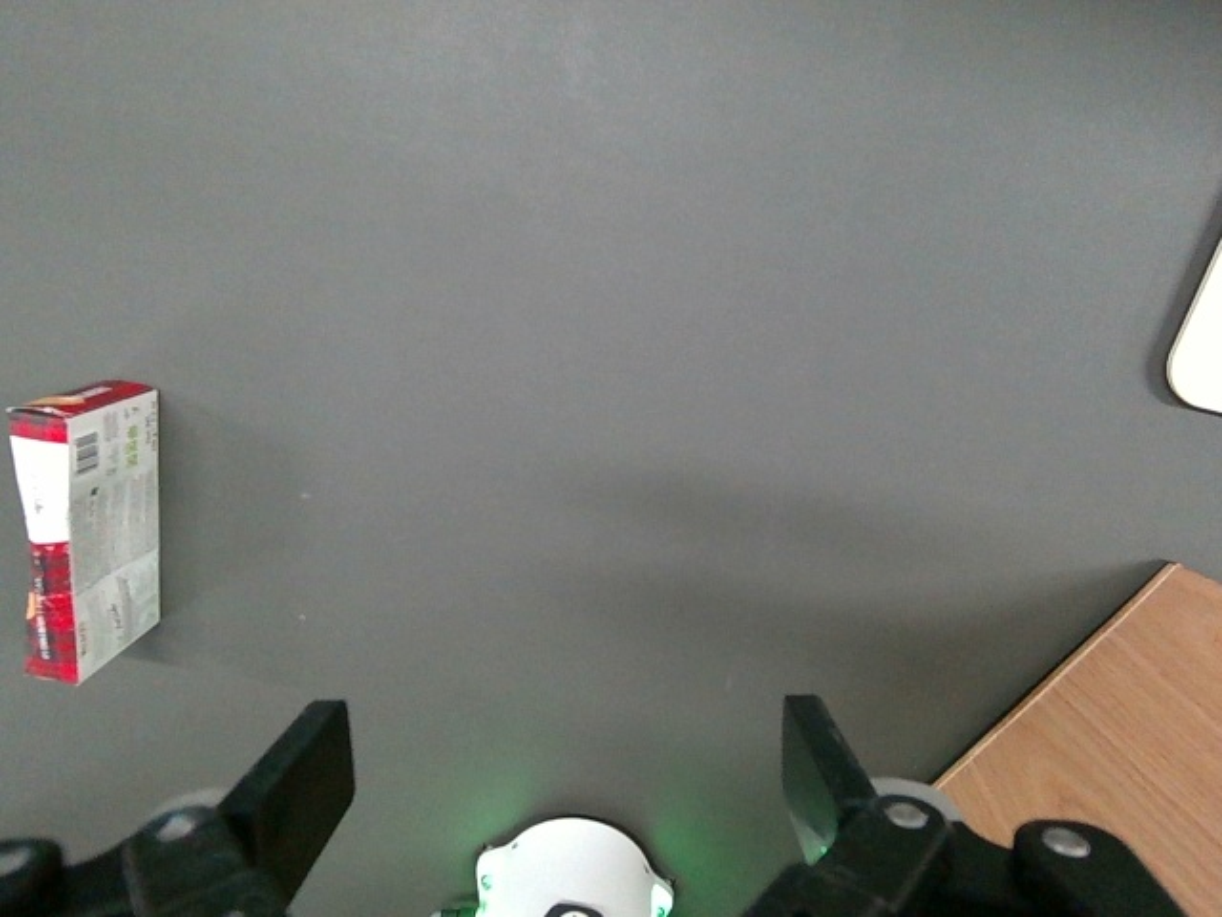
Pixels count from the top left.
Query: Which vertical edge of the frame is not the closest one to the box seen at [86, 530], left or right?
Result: Right
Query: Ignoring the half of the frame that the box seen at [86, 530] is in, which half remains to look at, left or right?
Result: Right
